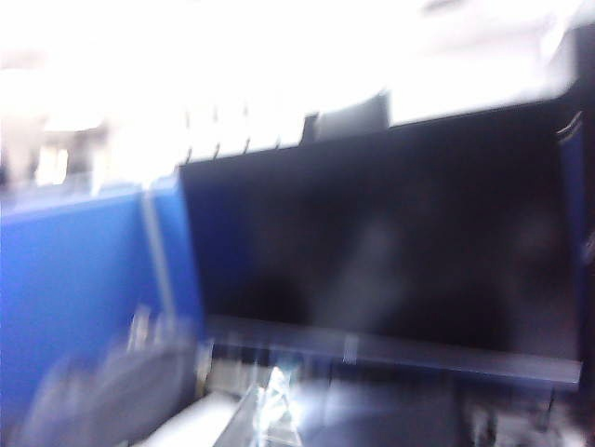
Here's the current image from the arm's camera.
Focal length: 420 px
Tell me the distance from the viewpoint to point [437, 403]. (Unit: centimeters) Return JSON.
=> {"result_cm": 47.1}
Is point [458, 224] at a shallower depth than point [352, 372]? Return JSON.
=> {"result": true}
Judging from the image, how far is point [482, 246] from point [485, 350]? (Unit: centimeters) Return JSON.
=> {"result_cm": 15.1}
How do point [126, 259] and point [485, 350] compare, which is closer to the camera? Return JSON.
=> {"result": "point [485, 350]"}
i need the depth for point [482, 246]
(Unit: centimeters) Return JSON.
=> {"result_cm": 55.2}
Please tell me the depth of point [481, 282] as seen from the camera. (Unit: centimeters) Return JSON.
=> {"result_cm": 56.6}
